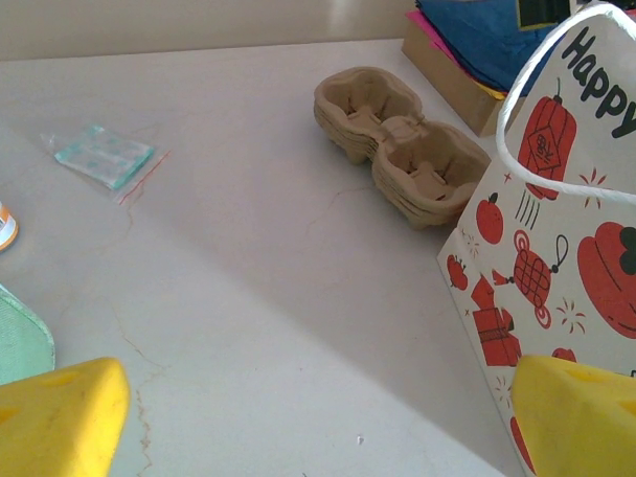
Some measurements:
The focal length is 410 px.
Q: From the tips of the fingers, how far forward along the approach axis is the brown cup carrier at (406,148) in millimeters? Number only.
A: 347
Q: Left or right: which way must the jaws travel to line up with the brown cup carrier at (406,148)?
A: right
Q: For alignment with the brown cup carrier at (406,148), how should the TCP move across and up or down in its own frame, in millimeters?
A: right by 92, down by 39
